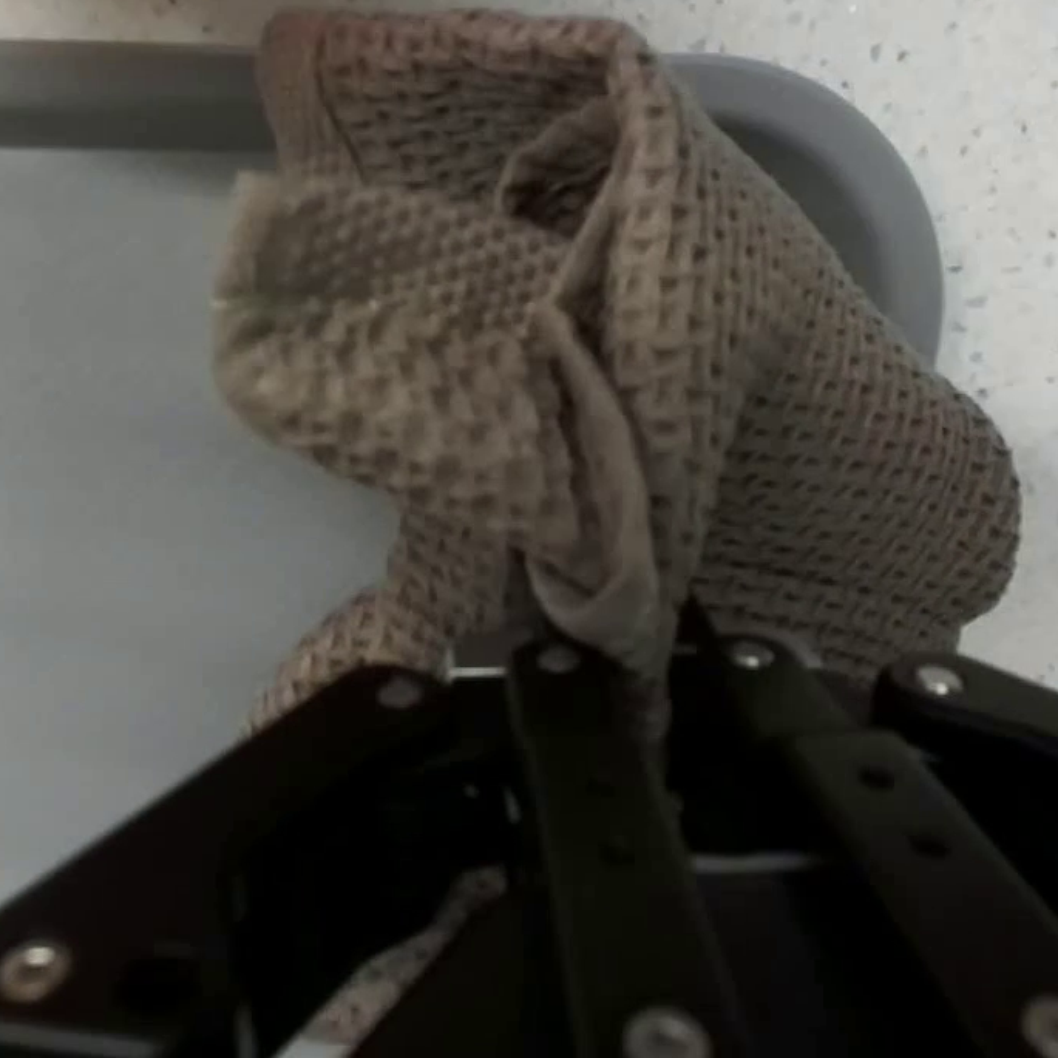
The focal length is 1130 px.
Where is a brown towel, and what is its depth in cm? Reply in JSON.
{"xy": [745, 346], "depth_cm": 13.4}
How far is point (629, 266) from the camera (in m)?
0.129
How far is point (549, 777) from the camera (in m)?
0.098
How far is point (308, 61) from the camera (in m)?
0.157
